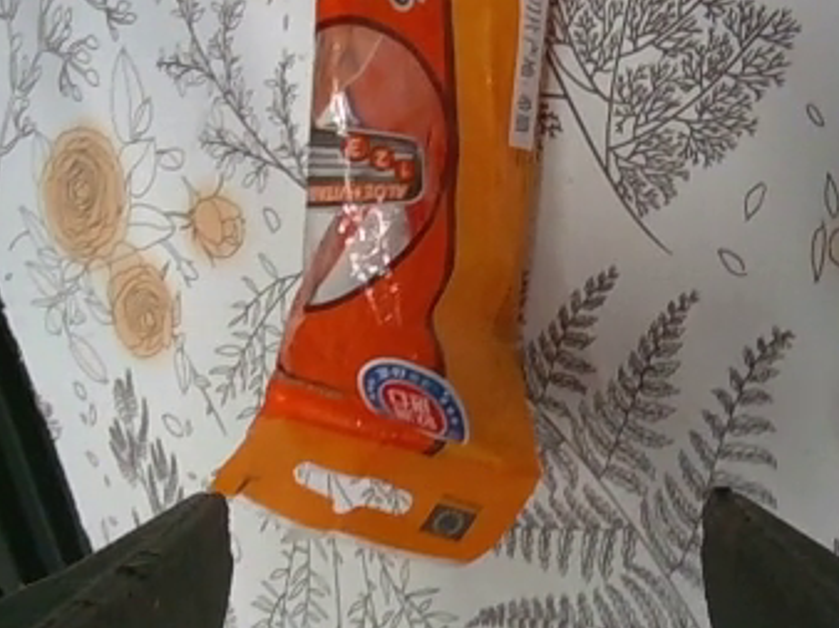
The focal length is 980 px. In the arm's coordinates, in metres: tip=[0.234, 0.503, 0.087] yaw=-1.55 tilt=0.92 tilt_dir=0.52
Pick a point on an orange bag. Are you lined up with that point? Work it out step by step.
Orange bag: pixel (400, 373)
Spot straight below the gripper: (636, 456)
Offset right in the image ≈ -0.031 m
Offset up in the image ≈ 0.019 m
Image right, in the arm's axes = (cos(yaw), sin(yaw)) = (cos(-1.55), sin(-1.55)) = (0.021, -1.000)
Image up, in the arm's axes = (-sin(yaw), cos(yaw)) = (1.000, 0.021)
Move = offset right × image right + offset up × image up = -0.031 × (0.021, -1.000) + 0.019 × (1.000, 0.021) = (0.018, 0.031) m
Target = tip + move = (0.234, 0.503) + (0.018, 0.031) = (0.252, 0.534) m
Distance to move = √(0.018² + 0.031²) = 0.036 m
Lined up (within 0.02 m)? 0.036 ≥ 0.02, so no
